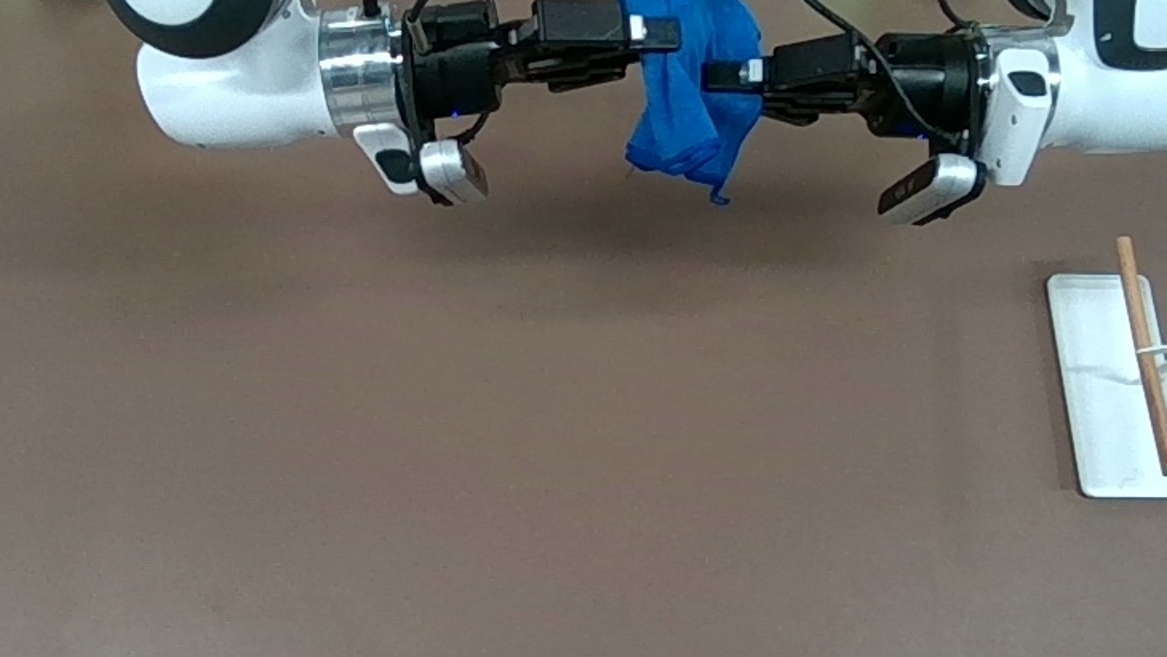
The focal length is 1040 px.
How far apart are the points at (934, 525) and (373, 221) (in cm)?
67.8
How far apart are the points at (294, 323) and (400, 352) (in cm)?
12.3
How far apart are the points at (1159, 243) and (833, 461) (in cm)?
45.6
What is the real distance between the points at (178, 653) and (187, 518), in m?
0.132
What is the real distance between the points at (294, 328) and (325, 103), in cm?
49.6
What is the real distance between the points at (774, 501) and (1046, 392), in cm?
31.9
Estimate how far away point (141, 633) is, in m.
1.036
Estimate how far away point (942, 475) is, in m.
1.074
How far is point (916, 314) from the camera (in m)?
1.135
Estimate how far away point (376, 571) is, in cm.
105.0
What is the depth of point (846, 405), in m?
1.102
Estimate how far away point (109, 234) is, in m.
1.195
